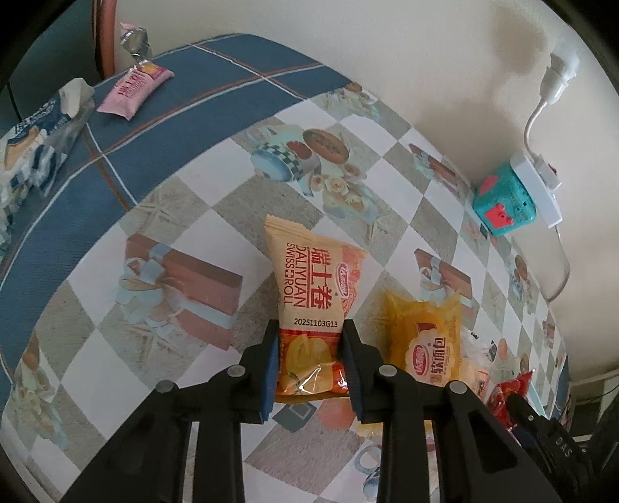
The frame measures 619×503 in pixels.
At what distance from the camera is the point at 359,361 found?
0.08 meters

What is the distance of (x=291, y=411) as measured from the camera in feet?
0.45

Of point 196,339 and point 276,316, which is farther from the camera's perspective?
point 276,316

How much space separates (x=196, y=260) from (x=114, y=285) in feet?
0.21

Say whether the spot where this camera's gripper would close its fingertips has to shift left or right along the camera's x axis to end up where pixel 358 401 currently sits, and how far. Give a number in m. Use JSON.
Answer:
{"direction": "right", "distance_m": 0.017}

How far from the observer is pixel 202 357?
0.429 ft

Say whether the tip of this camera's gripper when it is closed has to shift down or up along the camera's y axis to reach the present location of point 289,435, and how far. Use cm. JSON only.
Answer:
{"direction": "down", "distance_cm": 7.9}

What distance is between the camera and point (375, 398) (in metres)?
0.07

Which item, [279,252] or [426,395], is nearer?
[426,395]

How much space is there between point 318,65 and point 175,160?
1.020 ft

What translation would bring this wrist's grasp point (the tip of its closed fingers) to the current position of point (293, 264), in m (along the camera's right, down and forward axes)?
(-0.007, -0.035, -0.015)

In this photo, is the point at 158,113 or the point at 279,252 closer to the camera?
the point at 279,252

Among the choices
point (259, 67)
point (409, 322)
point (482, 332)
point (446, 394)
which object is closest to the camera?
point (446, 394)

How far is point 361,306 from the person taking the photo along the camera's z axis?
0.580ft

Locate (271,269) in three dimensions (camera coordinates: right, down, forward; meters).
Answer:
(-0.026, 0.002, 0.164)

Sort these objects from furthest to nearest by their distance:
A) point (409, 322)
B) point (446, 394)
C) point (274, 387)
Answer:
point (409, 322) > point (274, 387) > point (446, 394)

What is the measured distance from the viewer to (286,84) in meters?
0.25

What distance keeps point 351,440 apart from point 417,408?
0.399ft

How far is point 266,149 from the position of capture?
0.20 m

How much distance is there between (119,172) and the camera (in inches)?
5.74

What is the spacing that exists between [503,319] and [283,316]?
31.3cm

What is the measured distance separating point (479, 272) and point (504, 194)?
12.0cm

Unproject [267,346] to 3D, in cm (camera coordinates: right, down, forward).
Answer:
(-1.6, 3.2, 9.0)

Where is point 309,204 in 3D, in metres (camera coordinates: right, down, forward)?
(0.001, -0.051, 0.192)

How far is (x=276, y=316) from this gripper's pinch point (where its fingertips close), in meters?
0.03

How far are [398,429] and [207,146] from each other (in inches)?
9.09

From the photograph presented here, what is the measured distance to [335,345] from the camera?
0.11 meters
